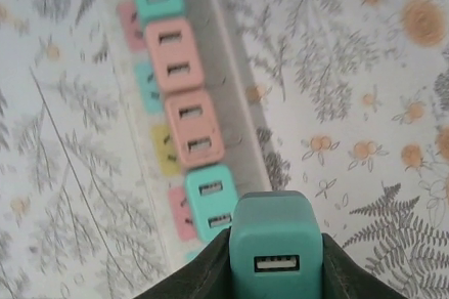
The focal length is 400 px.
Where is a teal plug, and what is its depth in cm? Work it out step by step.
Pixel: (210, 201)
Edge pixels: (190, 208), (238, 195)
Size in the image = √((238 - 190)² + (208 - 195)²) = 50 px
Physical size ≈ 2.6 cm
Distance from the camera = focal length × physical size / size in the image = 400 × 2.6 / 50 = 20.8 cm
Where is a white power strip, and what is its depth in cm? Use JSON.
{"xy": [233, 68], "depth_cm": 27.1}
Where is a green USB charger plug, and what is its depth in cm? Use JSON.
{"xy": [275, 288], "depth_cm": 11.7}
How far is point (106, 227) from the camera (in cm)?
27.2
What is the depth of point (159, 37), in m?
0.218
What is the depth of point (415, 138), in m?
0.329
